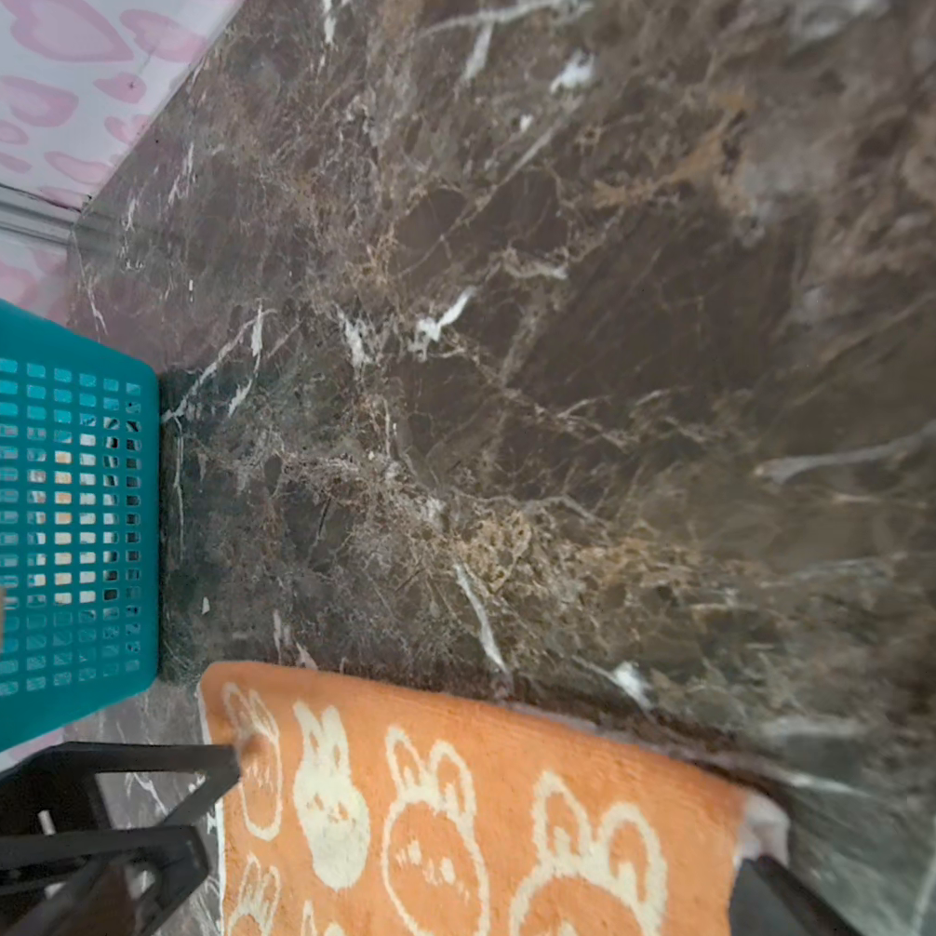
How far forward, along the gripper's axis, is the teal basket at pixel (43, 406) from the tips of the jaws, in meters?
0.274 meters.

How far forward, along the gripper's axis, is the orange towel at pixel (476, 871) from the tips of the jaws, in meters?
0.058 meters.

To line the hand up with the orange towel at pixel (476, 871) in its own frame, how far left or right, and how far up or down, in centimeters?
Right 1.6 centimeters, then down 7.4 centimeters.

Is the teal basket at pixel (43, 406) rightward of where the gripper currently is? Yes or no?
No.

